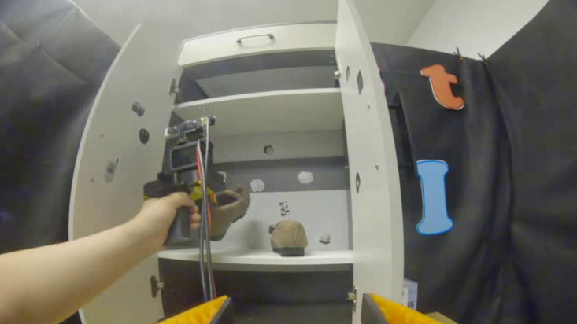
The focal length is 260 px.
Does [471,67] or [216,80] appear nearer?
[216,80]

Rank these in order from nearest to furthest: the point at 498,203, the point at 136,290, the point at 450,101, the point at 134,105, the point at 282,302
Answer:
the point at 136,290, the point at 134,105, the point at 282,302, the point at 498,203, the point at 450,101

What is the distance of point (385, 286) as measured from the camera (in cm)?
23.7

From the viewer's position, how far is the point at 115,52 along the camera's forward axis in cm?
84.9

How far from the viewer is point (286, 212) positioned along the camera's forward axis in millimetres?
787

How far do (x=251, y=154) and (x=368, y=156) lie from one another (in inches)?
22.60

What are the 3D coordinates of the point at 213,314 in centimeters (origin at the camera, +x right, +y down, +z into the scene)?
(-4.2, 9.2, 10.9)

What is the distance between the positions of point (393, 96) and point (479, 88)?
0.49 meters

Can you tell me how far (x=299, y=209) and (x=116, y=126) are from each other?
23.24 inches

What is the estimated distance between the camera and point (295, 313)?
578mm

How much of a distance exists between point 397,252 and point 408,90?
94.1 centimetres

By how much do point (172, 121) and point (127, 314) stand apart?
1.888 ft

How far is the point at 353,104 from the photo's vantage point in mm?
455

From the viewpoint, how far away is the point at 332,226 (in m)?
0.75

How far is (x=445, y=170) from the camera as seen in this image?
0.84 meters

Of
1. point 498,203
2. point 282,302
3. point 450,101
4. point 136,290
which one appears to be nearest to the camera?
point 136,290

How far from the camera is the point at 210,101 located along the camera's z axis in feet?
2.19

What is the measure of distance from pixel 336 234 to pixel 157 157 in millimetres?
578

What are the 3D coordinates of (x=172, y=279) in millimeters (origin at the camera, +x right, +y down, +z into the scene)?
(-314, 341, 551)

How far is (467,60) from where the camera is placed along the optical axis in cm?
97.4

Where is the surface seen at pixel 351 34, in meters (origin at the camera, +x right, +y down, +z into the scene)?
(0.110, -0.271, 0.401)

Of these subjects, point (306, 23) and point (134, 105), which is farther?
point (306, 23)
